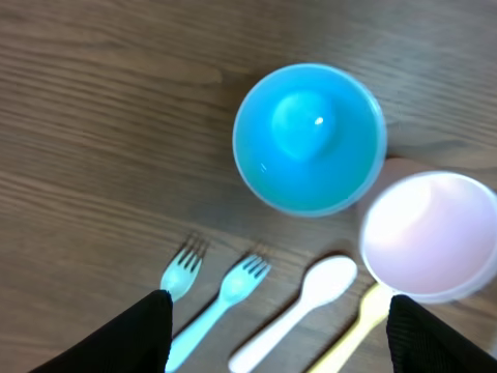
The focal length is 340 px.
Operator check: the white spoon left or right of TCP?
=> Right
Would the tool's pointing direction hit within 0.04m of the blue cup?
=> Yes
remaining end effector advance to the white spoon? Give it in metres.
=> 0.144m
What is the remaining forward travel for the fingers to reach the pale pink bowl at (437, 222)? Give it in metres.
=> 0.130m
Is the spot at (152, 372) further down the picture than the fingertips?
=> Yes
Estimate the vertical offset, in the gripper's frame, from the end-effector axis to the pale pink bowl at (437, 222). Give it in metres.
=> Down by 0.053m
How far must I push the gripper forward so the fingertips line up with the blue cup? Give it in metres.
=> 0.168m
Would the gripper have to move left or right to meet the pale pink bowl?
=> Right
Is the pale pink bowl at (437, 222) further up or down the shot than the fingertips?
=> Up
